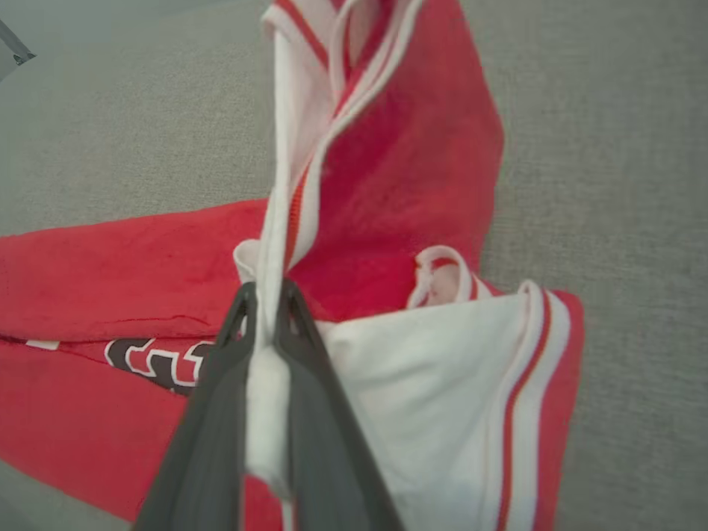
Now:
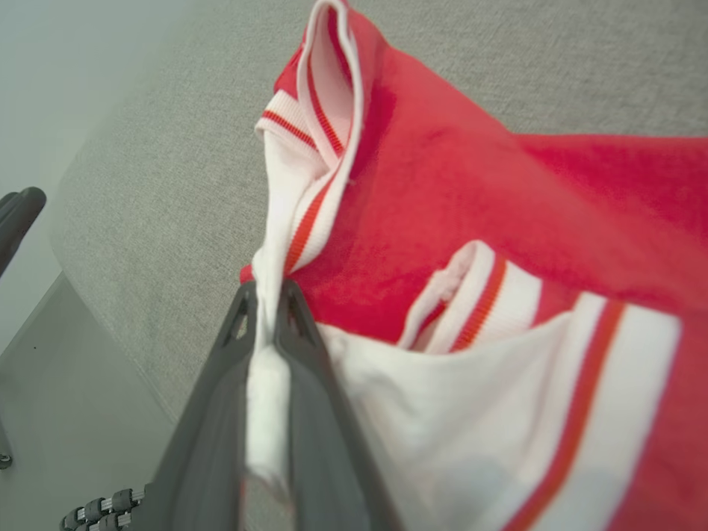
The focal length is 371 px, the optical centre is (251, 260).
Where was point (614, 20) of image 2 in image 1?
[148, 134]
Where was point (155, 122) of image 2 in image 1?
out of view
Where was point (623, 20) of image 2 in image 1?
[151, 133]
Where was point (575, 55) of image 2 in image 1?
[131, 156]
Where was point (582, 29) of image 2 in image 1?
[136, 140]
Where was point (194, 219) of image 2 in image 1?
out of view
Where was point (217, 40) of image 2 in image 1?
out of view
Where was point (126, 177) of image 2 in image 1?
out of view
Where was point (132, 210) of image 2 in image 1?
out of view
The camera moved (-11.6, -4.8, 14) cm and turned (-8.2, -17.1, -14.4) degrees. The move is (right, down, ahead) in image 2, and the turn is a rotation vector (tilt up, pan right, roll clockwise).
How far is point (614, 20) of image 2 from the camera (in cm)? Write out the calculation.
In image 1: (148, 134)
Lens distortion: too large to triangulate
Depth ≈ 14.6 cm
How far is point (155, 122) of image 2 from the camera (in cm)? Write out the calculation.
In image 1: out of view, so can't triangulate
Depth ≈ 33.8 cm
